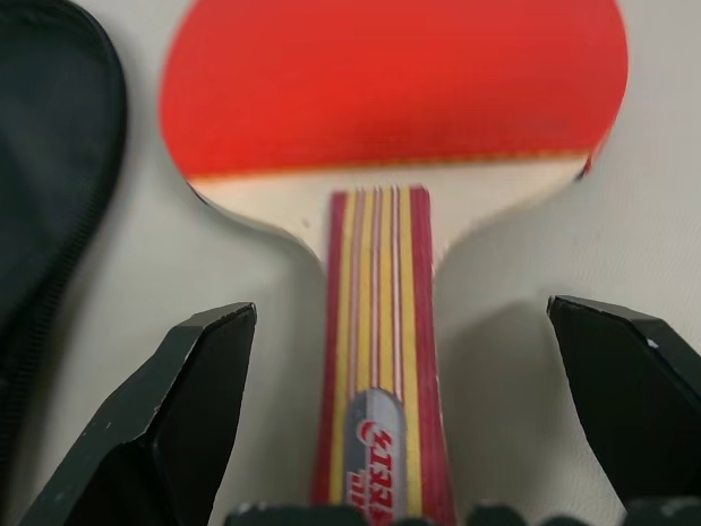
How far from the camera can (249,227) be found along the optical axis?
0.441 ft

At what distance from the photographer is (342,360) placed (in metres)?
0.094

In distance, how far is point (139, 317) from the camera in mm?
126

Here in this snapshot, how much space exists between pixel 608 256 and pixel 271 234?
0.305ft

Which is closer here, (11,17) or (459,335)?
(459,335)

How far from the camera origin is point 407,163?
0.389 feet

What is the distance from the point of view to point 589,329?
3.45 inches

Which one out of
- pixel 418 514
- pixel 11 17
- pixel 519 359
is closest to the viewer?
pixel 418 514

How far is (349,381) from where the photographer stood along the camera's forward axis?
0.091m

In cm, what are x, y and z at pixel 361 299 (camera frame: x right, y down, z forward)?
(0.3, 0.8, 10.1)

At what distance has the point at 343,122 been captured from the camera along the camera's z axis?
0.126 m

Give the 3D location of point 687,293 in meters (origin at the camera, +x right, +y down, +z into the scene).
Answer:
(0.083, 0.007, 0.109)

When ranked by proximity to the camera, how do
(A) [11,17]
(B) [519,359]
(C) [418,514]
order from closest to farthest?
(C) [418,514]
(B) [519,359]
(A) [11,17]

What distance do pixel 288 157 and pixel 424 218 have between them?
0.144 feet

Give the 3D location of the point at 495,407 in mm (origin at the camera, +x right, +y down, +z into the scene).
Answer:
(33, 33, 103)

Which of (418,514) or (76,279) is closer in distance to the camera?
(418,514)

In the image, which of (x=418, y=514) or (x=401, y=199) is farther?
(x=401, y=199)

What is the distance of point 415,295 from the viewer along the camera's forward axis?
9.9 cm

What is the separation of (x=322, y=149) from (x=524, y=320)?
7.1 cm

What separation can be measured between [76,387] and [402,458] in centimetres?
9.2

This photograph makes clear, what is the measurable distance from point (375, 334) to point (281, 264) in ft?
0.150

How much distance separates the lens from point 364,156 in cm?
12.2

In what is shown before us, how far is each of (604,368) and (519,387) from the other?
2.5 centimetres
